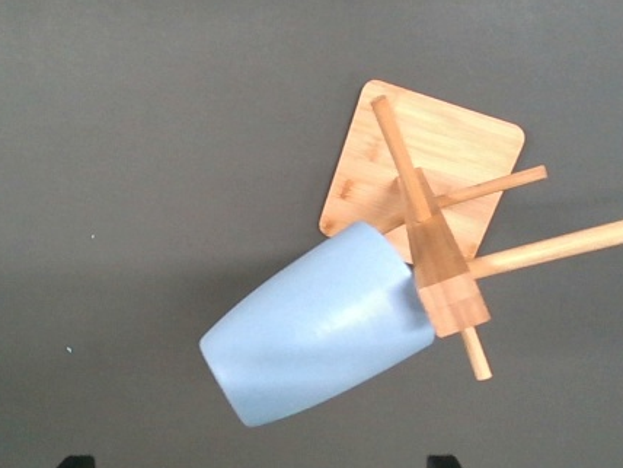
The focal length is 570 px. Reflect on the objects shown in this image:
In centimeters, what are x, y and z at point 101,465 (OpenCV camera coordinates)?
(-27.4, 30.1, 69.8)

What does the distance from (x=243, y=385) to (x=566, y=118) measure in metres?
0.43

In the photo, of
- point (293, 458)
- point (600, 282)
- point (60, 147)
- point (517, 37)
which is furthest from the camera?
point (293, 458)

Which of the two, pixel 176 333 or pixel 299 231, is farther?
pixel 176 333

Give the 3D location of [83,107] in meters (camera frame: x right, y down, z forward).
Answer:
(-0.243, -0.134, 0.599)

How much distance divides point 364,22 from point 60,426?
59.8cm

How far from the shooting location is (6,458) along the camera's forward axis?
71.4 cm

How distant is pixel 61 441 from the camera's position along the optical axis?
0.70m

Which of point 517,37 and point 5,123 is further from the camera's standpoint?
point 5,123

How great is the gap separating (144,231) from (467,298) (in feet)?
1.48

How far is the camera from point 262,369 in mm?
265

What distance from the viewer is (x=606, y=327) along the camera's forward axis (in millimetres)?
585

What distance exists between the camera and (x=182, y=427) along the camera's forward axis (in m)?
0.67

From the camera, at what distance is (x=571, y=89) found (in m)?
0.54

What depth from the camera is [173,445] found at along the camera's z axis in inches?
26.72

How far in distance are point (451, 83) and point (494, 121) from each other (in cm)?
5.4

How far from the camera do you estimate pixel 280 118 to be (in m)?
0.58

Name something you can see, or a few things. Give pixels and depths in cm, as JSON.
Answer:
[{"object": "cup", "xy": [313, 333], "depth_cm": 26.3}, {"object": "rack", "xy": [447, 257], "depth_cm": 27.8}]
